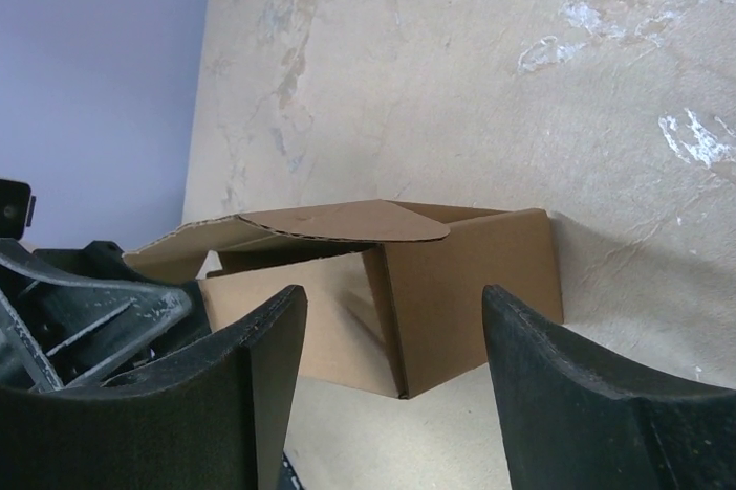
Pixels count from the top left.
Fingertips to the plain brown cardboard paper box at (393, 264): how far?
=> Close to 1.3 cm.
